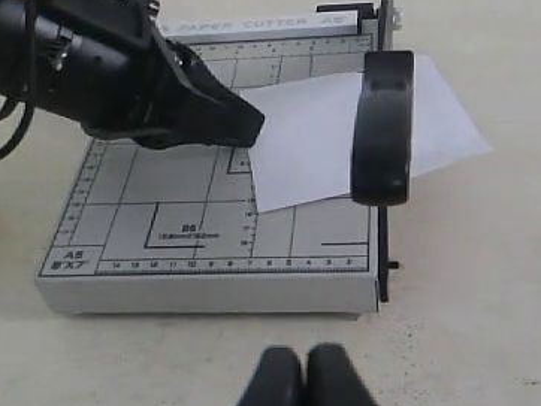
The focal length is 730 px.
The point at (145,27) is it farther from camera than the point at (165,182)? no
I'd like to know the distance between the point at (165,182) and the point at (6,70). 11.6 centimeters
Give me the range from the camera to the point at (6,70). 33.5 centimeters
distance from camera to the point at (106,170)? 44.1 centimeters
quick check: the point at (325,70) or the point at (8,57) closer to cam? the point at (8,57)
